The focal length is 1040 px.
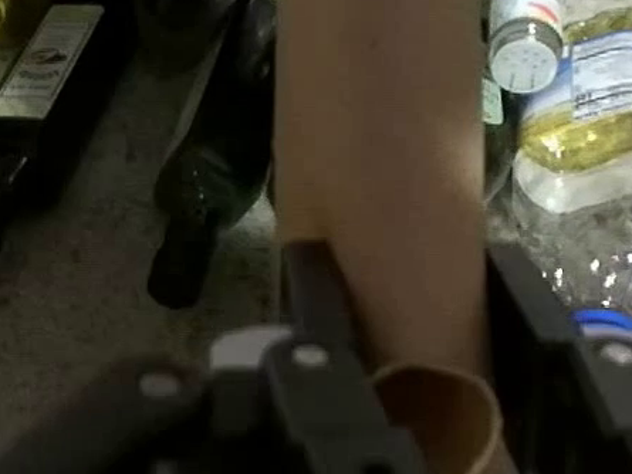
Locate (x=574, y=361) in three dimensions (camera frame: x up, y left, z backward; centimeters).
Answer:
(-1.6, -3.2, -13.6)

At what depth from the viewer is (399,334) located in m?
0.15

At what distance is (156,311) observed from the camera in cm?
61.6

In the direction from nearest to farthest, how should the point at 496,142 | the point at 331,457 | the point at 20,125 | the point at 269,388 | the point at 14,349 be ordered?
1. the point at 331,457
2. the point at 269,388
3. the point at 14,349
4. the point at 20,125
5. the point at 496,142

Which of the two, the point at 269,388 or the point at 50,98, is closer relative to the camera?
the point at 269,388

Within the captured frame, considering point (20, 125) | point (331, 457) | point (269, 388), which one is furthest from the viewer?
point (20, 125)

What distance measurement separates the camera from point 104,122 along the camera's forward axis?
72.4cm

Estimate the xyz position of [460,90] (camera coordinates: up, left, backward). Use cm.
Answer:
(2.4, -2.4, -17.5)

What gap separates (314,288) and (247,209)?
49.0cm

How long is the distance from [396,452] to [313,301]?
0.04 meters

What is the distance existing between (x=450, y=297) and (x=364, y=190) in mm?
21

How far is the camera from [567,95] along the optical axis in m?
0.68

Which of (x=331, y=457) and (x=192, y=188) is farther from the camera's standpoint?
(x=192, y=188)

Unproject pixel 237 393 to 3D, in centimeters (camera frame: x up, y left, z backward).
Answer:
(-1.9, 1.0, -12.7)

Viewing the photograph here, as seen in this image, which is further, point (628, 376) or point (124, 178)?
point (124, 178)

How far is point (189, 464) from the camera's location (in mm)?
118

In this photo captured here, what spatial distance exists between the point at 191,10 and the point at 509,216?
25.3 cm

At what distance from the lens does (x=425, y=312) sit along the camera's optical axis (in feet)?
0.52

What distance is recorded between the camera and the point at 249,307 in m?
0.63

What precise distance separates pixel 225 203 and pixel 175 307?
0.239 feet

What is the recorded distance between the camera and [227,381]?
12.9 centimetres

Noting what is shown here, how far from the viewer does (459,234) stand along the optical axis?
0.539ft

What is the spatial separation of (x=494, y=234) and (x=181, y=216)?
0.22 m
